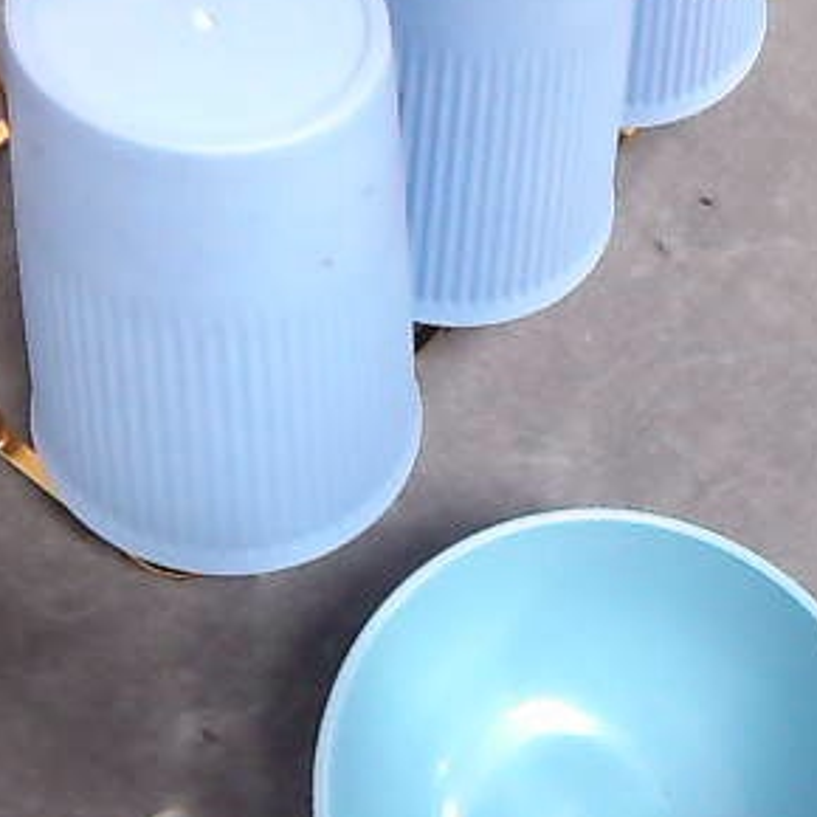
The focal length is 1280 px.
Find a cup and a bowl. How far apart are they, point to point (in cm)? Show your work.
Cup: pixel (209, 176), depth ≈ 18.8 cm
Bowl: pixel (609, 784), depth ≈ 30.6 cm
Offset across the image ≈ 12.9 cm
Depth offset = 30.6 - 18.8 = 11.8 cm
Straight-line distance = √(offset across the image² + depth offset²) = √(12.9² + 11.8²) = 17.5 cm
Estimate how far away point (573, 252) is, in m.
0.306
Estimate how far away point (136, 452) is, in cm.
23.6
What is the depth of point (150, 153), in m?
0.185
